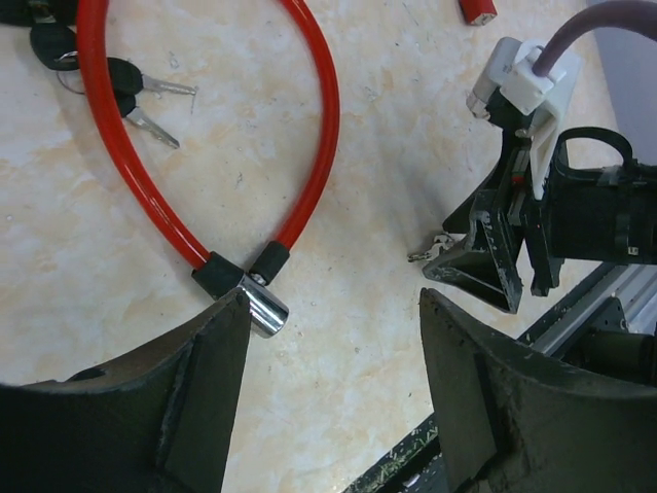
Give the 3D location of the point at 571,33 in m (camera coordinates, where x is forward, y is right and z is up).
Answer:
(0.176, 0.108, 0.095)

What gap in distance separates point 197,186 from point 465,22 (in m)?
0.332

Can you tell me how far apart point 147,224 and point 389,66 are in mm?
239

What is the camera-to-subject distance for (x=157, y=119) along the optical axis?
239 millimetres

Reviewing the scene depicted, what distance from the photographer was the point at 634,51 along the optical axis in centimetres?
56.8

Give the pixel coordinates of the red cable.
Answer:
[330, 108]

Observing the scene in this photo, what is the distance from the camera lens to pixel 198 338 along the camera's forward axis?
3.84 inches

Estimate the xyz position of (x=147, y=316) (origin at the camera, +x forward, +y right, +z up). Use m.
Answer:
(0.227, -0.102, -0.040)

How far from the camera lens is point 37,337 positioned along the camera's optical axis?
0.199 m

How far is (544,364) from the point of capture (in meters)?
0.079

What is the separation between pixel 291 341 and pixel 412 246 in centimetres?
13.4

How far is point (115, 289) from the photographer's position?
220mm

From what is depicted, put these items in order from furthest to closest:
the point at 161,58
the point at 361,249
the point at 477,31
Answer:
the point at 477,31 → the point at 361,249 → the point at 161,58

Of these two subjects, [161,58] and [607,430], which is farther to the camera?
[161,58]

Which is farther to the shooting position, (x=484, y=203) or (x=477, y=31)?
(x=477, y=31)

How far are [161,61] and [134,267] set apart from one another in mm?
125

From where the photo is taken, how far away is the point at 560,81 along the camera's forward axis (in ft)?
0.642

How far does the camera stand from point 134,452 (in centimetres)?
6.5
